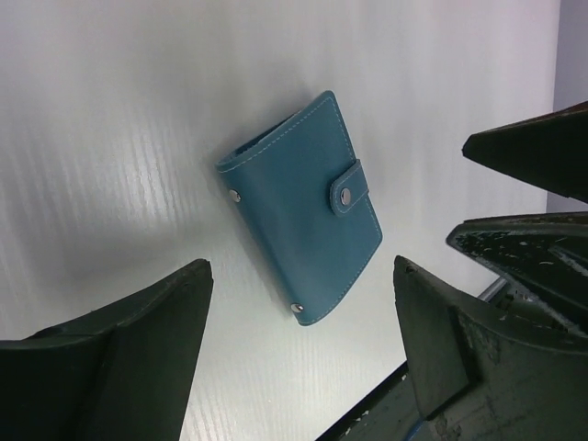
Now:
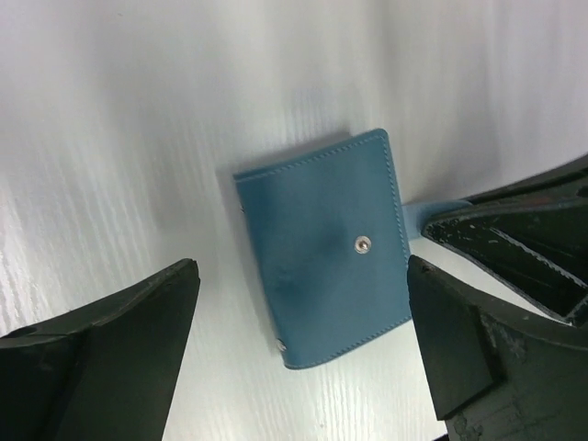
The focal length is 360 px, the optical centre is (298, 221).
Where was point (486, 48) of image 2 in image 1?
[388, 45]
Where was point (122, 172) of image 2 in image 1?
[62, 98]
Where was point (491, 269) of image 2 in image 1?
moved
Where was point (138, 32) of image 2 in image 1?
out of view
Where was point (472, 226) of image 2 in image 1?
moved
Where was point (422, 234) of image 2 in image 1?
moved
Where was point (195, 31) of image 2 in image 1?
out of view
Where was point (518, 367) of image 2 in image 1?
on the gripper
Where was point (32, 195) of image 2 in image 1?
out of view
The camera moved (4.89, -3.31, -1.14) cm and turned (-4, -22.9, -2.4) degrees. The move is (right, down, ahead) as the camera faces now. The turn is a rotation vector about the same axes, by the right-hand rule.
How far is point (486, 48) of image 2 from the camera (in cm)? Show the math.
In image 1: (388, 45)
Lens distortion: small
Corrected for the turn = (388, 45) rotated by (4, 22.9, 2.4) degrees = (589, -24)
Parallax in x = 589 - 486 = 103 px
Pixels from centre = 589 - 298 = 291 px
Depth = (focal length * move right - pixels from centre * move ahead) / parallax = (360 * 4.89 - 291 * (-1.14)) / 103 = (1760.4 - (-331.74)) / 103 = 2092.14 / 103 = 20.3 cm
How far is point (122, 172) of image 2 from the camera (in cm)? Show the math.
In image 1: (62, 98)
Lens distortion: small
Corrected for the turn = (62, 98) rotated by (4, 22.9, 2.4) degrees = (234, 84)
Parallax in x = 234 - 122 = 112 px
Pixels from centre = 234 - 298 = -64 px
Depth = (focal length * move right - pixels from centre * move ahead) / parallax = (360 * 4.89 - (-64) * (-1.14)) / 112 = (1760.4 - 72.96) / 112 = 1687.44 / 112 = 15.1 cm
